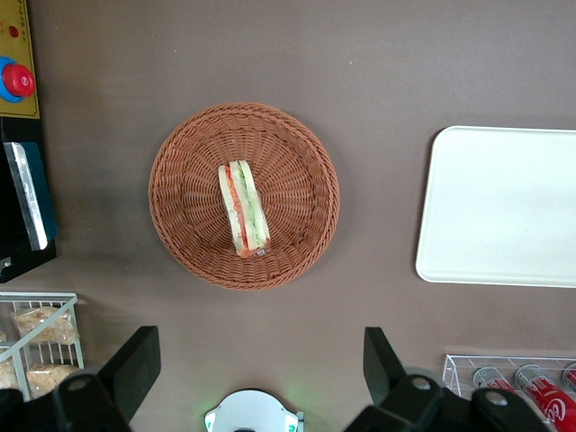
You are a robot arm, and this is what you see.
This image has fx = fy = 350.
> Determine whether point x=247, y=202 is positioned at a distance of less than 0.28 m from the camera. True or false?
False.
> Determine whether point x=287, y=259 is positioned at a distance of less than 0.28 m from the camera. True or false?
False.
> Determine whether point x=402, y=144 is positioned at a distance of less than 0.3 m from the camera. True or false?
False.
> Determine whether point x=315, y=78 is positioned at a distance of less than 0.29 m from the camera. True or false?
False.
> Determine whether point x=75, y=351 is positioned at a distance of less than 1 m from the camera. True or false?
True.
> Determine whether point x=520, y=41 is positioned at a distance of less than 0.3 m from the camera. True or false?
False.
